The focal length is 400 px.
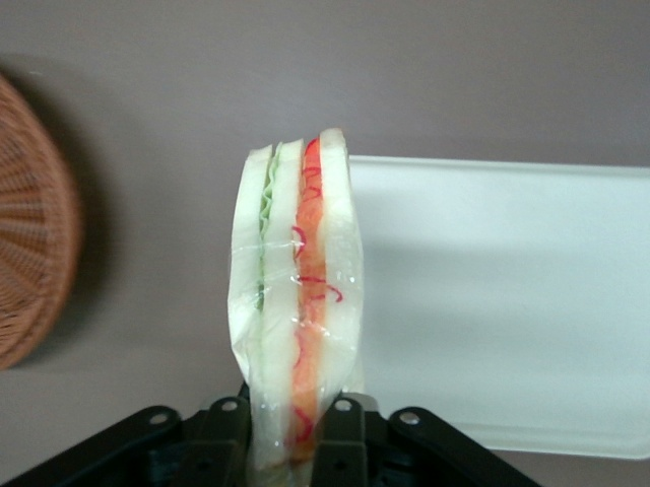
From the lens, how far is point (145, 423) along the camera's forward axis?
0.348 feet

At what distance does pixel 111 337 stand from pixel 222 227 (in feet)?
0.522

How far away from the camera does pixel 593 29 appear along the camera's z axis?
1.016ft

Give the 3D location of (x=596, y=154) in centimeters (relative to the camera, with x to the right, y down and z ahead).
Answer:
(22.4, -7.9, 32.6)

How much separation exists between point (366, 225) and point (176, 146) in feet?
0.594

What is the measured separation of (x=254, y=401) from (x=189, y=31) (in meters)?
0.321

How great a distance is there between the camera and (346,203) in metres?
0.151

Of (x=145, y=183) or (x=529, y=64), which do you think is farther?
(x=145, y=183)

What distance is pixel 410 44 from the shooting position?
0.320 meters

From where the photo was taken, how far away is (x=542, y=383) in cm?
36.5

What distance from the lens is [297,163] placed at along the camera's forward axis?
167mm

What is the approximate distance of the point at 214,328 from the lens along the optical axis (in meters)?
0.376

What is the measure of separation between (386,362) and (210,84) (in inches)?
11.59

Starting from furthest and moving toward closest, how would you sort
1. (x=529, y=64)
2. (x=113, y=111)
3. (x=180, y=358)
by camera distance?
(x=180, y=358) > (x=113, y=111) > (x=529, y=64)

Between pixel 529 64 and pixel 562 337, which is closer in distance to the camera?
pixel 529 64

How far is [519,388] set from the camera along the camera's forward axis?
14.47 inches

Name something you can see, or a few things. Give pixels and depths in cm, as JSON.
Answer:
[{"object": "reddish-brown wicker basket", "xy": [30, 265], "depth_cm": 35.8}, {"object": "cream tray", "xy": [507, 305], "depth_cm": 35.3}, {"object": "sandwich", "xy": [297, 314], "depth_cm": 12.9}]

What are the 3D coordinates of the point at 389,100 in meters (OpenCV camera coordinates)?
(0.052, -0.124, 0.329)
